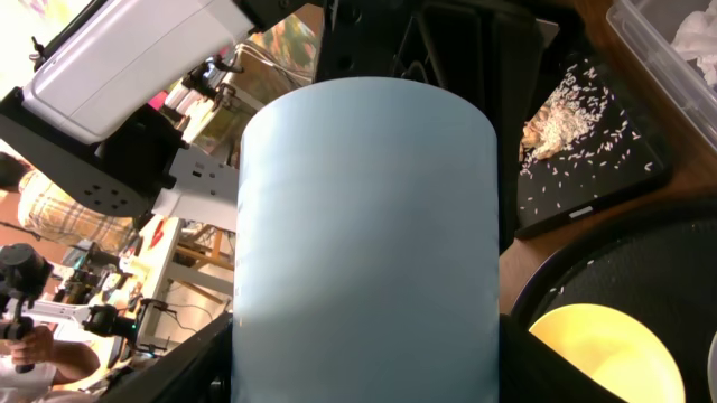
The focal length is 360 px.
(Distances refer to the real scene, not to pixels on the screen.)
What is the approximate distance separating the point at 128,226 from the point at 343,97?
2.168 meters

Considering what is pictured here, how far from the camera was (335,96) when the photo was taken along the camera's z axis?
75mm

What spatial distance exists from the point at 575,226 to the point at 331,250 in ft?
1.398

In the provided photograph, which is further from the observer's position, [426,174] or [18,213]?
[18,213]

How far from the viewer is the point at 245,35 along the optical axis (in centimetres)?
21.9

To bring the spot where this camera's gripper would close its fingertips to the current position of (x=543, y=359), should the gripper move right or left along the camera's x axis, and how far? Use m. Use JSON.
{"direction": "right", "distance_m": 0.036}

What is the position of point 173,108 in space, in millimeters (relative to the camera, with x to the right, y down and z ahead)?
(-1070, -543, 2124)

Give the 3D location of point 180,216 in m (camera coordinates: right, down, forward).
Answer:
(-0.170, 0.016, 0.353)

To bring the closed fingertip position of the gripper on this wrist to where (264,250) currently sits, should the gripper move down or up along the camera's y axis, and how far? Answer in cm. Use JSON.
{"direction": "up", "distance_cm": 2.4}

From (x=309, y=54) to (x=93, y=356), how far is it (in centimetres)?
200.3

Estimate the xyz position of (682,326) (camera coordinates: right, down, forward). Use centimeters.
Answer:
(28.3, 10.9, 31.1)

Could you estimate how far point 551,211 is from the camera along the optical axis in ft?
1.436

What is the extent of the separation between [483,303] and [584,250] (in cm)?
38.0

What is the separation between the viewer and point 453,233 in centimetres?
7.3

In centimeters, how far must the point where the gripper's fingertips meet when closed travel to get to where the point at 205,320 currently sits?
256.2

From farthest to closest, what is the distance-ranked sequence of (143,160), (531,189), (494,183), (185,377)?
(531,189) → (143,160) → (494,183) → (185,377)

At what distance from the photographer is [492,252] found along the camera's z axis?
8.3cm

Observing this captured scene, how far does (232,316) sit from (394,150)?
0.057 m

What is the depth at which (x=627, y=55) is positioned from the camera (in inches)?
18.18

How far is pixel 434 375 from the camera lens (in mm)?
67

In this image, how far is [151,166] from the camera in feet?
1.044

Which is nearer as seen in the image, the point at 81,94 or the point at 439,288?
the point at 439,288

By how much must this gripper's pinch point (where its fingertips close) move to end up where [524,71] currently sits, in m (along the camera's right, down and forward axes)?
(0.055, -0.077, 0.022)

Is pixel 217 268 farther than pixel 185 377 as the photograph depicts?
Yes

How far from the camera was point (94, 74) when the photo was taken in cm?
24.1

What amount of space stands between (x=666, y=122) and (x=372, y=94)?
1.536 ft

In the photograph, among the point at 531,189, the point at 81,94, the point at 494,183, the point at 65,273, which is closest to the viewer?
the point at 494,183
